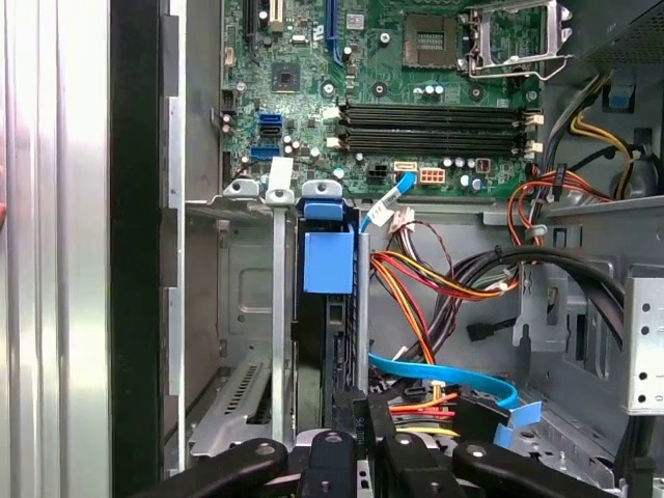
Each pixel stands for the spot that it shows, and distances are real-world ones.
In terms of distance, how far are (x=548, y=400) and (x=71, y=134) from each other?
0.42 m

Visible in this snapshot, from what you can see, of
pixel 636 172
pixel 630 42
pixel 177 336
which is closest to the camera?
pixel 177 336

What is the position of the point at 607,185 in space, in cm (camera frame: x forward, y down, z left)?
(33.2, -5.7, -22.5)

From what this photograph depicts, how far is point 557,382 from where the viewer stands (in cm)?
29.1

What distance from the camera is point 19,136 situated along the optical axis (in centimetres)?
32.9

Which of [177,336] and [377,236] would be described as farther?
[377,236]

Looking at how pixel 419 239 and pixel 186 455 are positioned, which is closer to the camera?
pixel 186 455

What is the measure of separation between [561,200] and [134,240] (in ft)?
0.89

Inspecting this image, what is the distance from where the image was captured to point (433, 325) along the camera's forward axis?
10.63 inches

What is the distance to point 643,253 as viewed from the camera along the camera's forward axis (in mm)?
213

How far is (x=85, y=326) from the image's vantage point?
1.106 feet

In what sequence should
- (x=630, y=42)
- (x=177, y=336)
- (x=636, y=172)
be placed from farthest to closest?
(x=636, y=172), (x=630, y=42), (x=177, y=336)

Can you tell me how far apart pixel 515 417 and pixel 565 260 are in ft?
0.47

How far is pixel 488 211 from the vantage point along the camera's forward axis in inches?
12.96

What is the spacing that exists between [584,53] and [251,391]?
319mm

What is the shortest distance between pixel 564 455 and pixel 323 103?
0.913ft

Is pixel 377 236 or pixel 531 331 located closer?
pixel 531 331

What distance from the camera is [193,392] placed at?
238mm

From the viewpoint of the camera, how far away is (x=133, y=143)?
158mm

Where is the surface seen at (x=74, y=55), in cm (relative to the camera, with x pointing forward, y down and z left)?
(32.7, -16.0, 20.8)

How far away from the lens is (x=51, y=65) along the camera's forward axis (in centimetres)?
32.7

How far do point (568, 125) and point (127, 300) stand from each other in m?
0.32

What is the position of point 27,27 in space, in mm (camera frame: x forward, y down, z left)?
(325, -181, 244)
